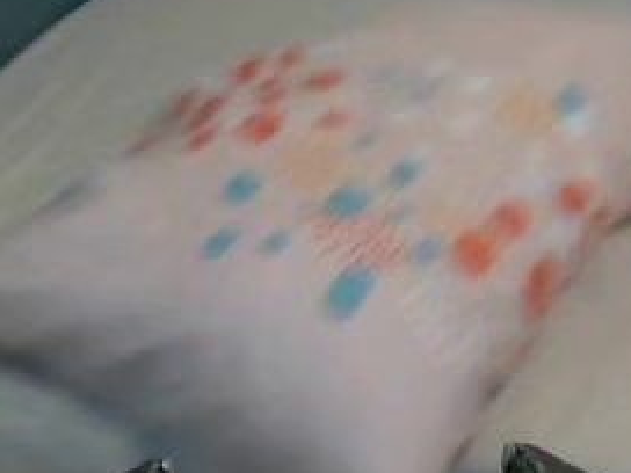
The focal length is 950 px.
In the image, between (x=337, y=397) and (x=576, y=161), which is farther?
(x=576, y=161)

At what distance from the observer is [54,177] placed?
90.5cm

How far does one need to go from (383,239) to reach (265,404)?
12.7cm

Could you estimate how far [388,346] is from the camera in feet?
1.787

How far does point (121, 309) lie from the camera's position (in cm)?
59.6

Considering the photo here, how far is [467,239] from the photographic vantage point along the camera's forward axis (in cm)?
60.7

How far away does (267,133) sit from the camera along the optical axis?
0.676 m

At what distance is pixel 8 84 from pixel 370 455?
75.3cm

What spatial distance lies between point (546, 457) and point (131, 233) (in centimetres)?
53.9

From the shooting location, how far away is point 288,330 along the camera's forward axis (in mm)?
551

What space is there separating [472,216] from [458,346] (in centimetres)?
9.8

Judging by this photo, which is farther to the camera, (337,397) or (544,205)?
(544,205)

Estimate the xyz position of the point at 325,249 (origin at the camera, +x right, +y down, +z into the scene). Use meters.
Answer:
(0.006, 0.009, 0.583)

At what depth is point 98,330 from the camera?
0.606 m

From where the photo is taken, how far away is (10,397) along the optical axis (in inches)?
26.99

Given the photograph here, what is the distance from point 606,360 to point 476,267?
140mm

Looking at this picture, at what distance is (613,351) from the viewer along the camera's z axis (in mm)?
673

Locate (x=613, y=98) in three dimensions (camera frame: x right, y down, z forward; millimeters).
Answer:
(231, -105, 763)

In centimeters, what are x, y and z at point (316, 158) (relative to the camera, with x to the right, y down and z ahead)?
(0.1, -5.1, 64.8)

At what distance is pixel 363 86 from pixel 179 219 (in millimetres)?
187
